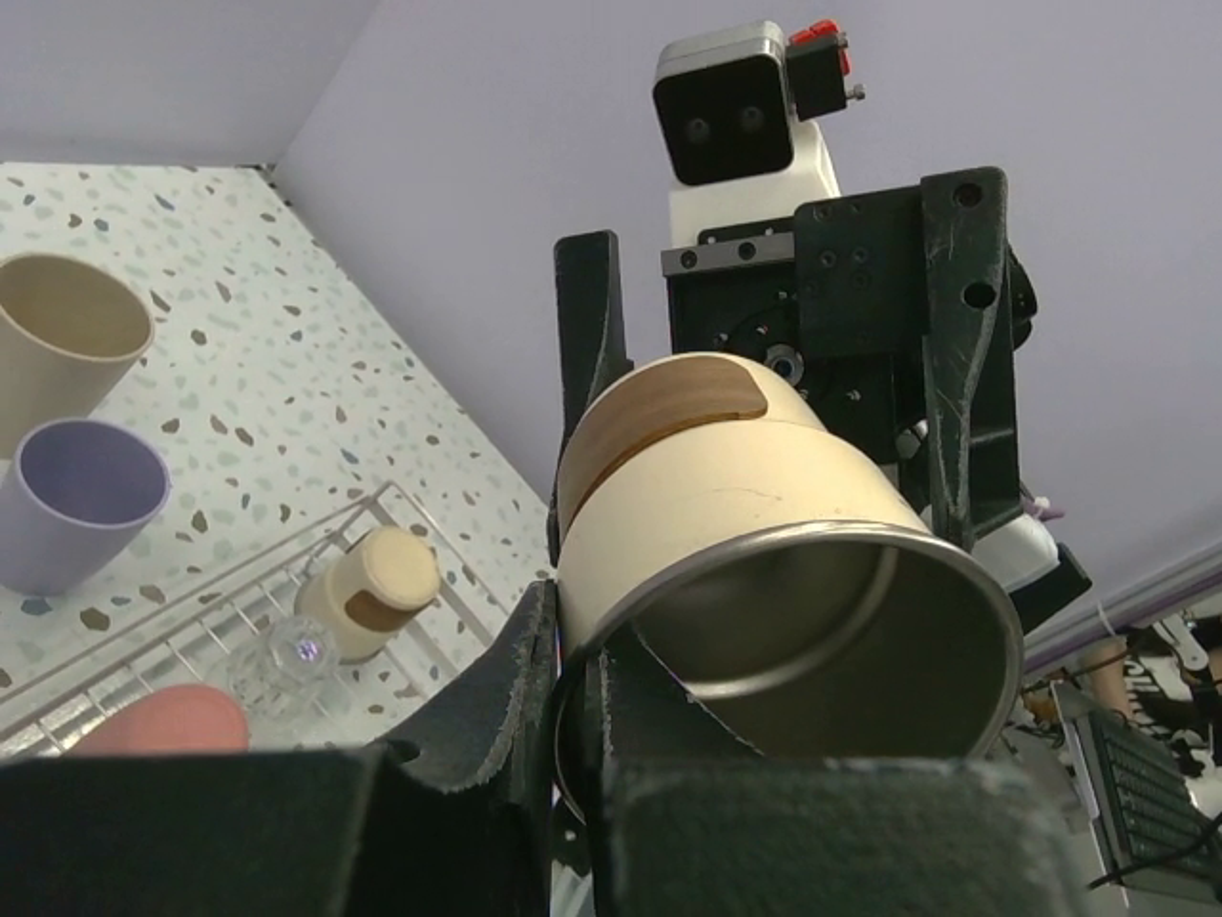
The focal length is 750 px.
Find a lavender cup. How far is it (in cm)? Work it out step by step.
Location: (86, 482)
Edges: (84, 419), (84, 579)
Apparent size = 579 − 419 = 160 px
Real size ≈ 10.0 cm
Depth = focal length × real size / apparent size = 750 × 10.0 / 160 = 46.9 cm
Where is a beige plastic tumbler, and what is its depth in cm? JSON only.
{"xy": [728, 530], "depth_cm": 10.3}
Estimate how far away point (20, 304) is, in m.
0.468
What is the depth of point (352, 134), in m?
0.913
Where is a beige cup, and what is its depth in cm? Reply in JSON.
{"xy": [73, 325], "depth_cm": 49.9}
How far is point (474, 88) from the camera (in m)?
0.848
